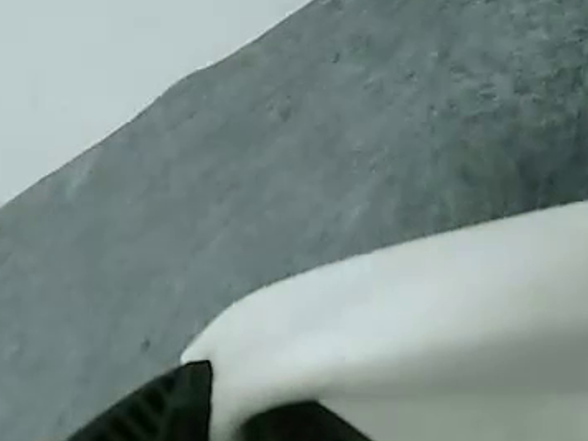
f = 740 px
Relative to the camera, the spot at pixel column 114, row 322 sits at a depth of 0.37 m.
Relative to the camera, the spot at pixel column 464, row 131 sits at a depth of 0.33 m.
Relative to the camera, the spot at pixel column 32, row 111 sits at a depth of 0.43 m.
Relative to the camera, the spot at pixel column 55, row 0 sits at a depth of 0.39 m.
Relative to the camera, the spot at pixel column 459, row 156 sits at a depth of 0.32 m.
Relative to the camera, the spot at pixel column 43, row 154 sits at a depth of 0.45 m.
